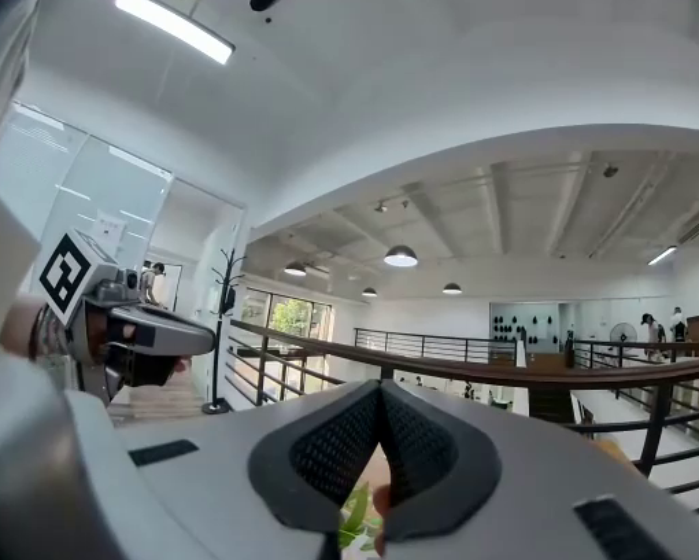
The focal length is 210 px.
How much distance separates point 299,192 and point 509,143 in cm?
189.5

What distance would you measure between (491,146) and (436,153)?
0.33 meters

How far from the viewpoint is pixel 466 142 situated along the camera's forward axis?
0.96 metres

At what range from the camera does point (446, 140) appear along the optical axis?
1060 mm

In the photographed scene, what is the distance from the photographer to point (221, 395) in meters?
2.12

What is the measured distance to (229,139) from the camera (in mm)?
2340

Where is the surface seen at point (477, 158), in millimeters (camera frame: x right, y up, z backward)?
(762, 762, -1018)

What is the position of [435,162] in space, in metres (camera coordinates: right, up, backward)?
(0.531, 0.767, -1.162)

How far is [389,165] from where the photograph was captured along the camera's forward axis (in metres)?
1.32

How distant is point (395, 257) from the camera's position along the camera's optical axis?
3.09m

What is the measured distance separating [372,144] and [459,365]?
1.71 meters

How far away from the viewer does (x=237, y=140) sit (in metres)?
2.42

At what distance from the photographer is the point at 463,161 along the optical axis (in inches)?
42.33

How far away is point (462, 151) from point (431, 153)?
0.20 meters

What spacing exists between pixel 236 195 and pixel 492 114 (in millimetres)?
2794

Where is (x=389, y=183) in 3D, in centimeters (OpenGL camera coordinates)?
(28.9, 73.2, -145.9)

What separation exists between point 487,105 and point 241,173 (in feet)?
9.24

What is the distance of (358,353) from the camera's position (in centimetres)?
118.3
